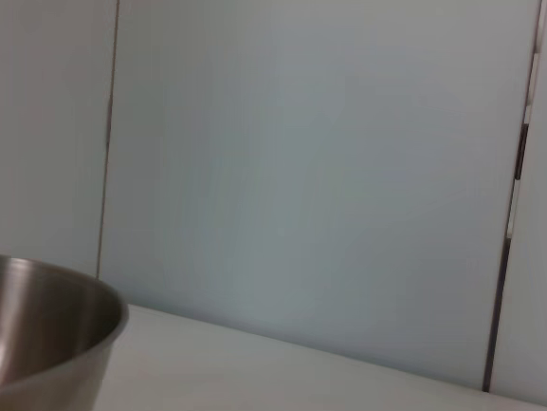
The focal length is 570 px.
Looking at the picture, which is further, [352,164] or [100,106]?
[100,106]

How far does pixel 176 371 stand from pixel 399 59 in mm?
306

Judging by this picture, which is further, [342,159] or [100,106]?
[100,106]

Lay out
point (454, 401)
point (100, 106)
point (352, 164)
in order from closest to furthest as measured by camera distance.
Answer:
point (454, 401), point (352, 164), point (100, 106)

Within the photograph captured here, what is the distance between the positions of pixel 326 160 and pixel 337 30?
0.112 meters

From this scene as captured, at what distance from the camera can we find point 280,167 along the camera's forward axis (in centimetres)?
53.2

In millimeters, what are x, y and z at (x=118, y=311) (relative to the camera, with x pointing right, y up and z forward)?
(-71, -49, 267)

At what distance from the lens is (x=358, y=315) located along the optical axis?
1.667 feet

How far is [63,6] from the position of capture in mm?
627

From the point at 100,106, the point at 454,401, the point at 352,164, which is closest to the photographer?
the point at 454,401

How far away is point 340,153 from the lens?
1.659 ft

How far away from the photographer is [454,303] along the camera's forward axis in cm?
47.1

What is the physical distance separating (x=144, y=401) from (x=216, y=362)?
0.305 ft

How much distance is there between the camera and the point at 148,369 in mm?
431

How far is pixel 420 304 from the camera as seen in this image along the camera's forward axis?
1.586ft

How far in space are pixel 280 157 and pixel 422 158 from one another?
131 mm

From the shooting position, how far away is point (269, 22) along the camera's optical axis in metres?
0.527

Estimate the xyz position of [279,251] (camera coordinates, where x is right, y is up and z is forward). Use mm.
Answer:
(5, -43, 539)

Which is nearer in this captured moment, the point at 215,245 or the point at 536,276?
the point at 536,276

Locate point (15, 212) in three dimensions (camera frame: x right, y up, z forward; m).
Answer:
(-0.296, -0.008, 0.675)

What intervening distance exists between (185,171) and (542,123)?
1.074 feet

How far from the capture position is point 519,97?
44.0cm

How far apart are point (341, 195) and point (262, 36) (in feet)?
0.537
